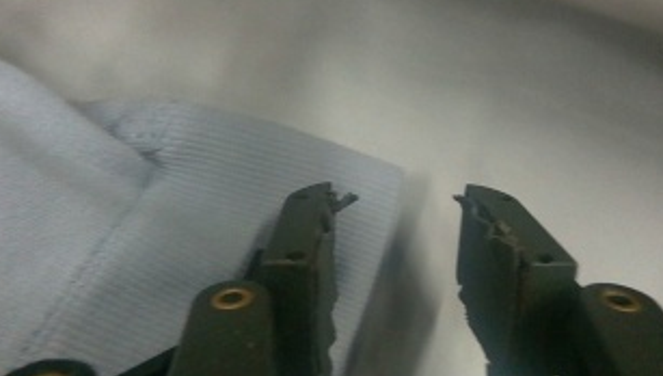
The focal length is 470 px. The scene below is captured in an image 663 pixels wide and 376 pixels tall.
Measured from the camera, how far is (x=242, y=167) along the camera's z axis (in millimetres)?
131

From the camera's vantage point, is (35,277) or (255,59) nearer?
(35,277)

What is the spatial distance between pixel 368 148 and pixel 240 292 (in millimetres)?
76

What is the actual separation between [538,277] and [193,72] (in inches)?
4.52

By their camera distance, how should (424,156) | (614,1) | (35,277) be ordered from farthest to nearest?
(614,1), (424,156), (35,277)

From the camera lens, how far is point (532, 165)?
138 mm

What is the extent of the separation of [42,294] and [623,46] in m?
0.19

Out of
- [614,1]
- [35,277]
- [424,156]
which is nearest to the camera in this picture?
[35,277]

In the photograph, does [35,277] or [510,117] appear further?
[510,117]

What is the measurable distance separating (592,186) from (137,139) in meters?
0.13

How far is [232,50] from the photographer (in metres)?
0.15

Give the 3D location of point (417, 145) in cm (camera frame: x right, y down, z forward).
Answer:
(2.6, -1.2, 13.9)

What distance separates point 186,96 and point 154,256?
4.9 cm

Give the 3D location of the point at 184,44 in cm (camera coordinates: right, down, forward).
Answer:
(-4.5, -4.4, 14.8)

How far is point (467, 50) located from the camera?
0.15 metres

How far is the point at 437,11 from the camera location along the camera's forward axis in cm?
15.8

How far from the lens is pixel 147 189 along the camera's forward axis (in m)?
0.13

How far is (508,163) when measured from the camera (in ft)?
0.45

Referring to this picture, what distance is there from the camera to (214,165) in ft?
0.43

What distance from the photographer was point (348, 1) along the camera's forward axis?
0.16m

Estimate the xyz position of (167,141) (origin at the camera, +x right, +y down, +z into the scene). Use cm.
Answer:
(-4.5, -1.3, 13.2)

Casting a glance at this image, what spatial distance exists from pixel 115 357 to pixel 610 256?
12.9 centimetres

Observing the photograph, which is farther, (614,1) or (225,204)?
(614,1)
